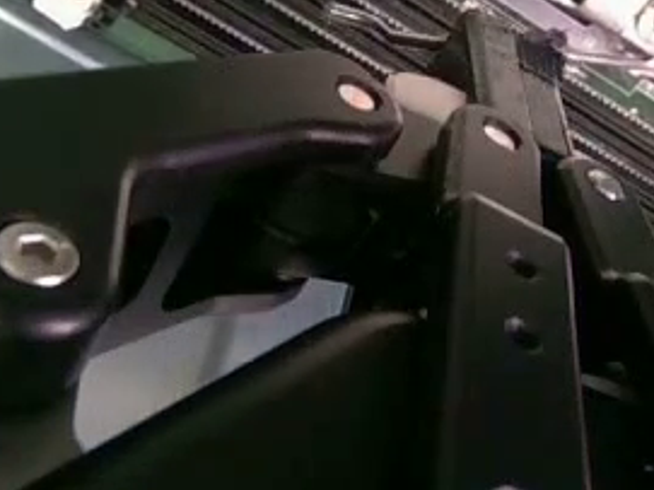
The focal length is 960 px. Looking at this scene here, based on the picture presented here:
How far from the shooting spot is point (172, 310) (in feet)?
0.340

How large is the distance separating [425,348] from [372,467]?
13 mm

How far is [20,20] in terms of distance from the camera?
18.8cm

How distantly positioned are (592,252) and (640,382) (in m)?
0.020

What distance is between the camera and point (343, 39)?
18.6 centimetres

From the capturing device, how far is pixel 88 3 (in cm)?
17.3

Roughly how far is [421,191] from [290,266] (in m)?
0.017

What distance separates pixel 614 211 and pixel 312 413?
5.7 cm

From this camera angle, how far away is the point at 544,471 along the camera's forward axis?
0.071 m

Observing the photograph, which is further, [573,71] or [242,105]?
[573,71]

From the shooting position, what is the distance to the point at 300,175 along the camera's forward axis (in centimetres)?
10.4

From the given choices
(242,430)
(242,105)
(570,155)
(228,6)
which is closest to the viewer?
(242,430)

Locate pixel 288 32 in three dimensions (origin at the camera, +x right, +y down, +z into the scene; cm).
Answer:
(-0.7, -4.2, 18.6)

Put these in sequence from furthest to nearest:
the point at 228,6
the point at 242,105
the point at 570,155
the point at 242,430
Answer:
the point at 228,6
the point at 570,155
the point at 242,105
the point at 242,430

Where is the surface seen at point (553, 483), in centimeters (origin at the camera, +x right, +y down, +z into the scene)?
(1.6, 1.7, 7.0)

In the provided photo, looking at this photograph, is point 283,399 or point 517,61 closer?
point 283,399

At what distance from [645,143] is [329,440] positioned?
135 millimetres

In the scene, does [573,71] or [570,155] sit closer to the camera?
[570,155]

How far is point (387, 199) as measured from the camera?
110 millimetres

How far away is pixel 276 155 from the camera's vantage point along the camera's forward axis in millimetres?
99

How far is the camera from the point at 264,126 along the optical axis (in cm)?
9.8

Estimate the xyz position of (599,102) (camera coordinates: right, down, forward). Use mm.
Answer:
(55, -29, 187)

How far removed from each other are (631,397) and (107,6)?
0.123 m
